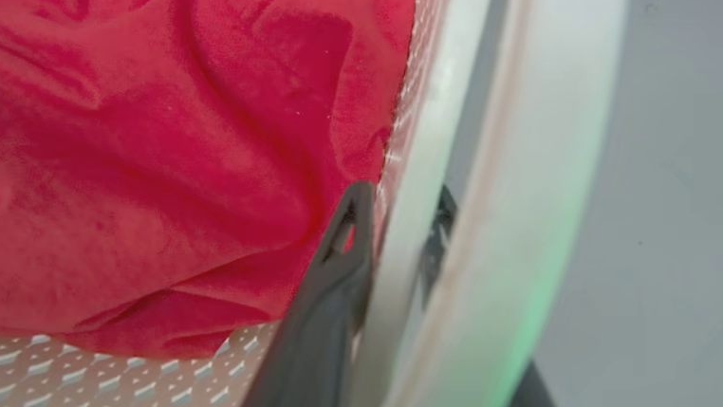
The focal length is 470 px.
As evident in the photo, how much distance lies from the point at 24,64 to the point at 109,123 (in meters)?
0.04

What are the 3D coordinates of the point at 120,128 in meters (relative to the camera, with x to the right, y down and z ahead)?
(-0.085, -0.027, 0.169)

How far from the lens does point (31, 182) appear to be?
0.17 m

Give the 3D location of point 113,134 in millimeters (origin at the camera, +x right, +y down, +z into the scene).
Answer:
(-88, -25, 169)

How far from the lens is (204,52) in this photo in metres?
0.18

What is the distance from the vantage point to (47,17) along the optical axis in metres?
0.18

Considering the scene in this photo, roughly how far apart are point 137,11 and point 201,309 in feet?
0.38

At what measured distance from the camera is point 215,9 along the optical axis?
17.6 centimetres

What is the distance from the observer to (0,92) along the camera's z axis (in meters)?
0.17

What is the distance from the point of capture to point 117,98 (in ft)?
0.55

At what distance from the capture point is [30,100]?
0.17 m

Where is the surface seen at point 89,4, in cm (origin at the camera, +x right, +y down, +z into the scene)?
(-11.0, -8.1, 18.8)

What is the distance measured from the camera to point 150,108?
169mm

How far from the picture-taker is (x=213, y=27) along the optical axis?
17.6 cm
